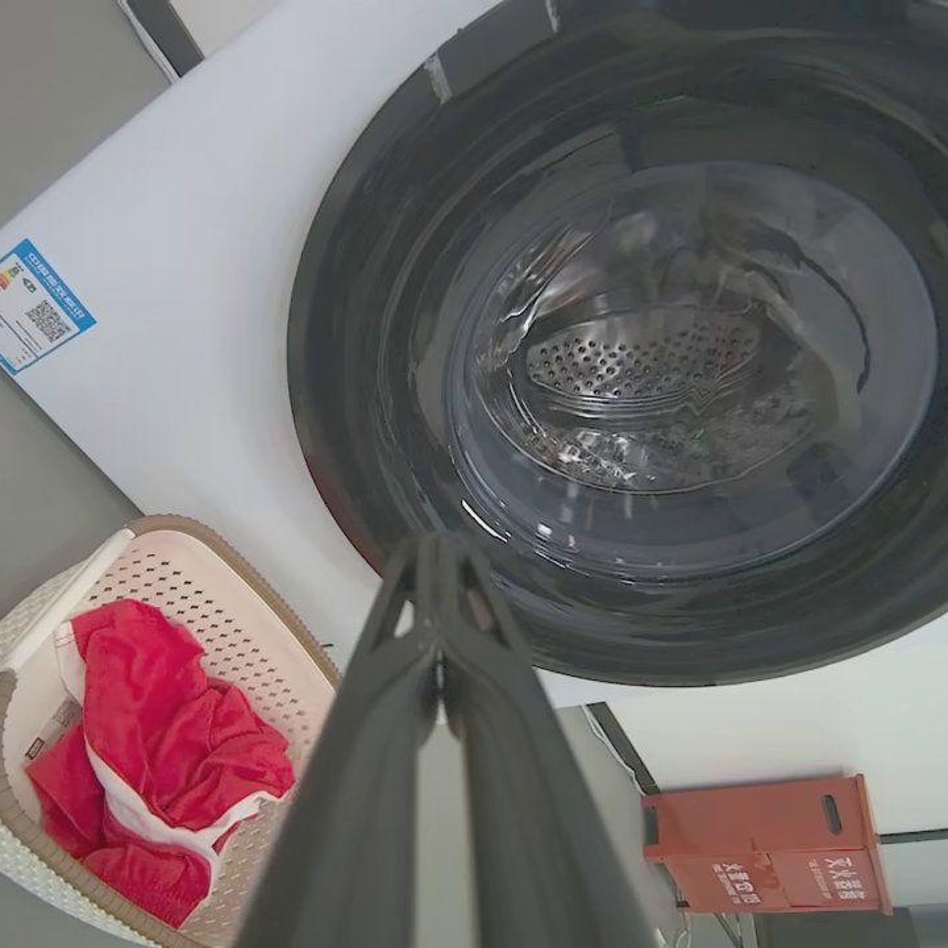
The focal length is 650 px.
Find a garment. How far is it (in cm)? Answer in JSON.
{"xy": [158, 774], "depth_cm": 50.8}
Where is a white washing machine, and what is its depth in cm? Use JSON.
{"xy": [321, 304], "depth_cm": 42.3}
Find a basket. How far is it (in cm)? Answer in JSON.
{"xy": [163, 564], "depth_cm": 52.8}
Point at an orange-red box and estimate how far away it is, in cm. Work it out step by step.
Location: (766, 847)
Endpoints: (661, 863), (877, 844)
Size in pixels = sqrt((877 - 661)^2 + (863 - 844)^2) = 217 px
True size: about 53.5 cm
Depth = focal length * true size / size in pixels = 650 * 53.5 / 217 = 160.3 cm
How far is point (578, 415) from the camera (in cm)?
51.4
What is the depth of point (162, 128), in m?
0.379
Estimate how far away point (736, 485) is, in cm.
51.7
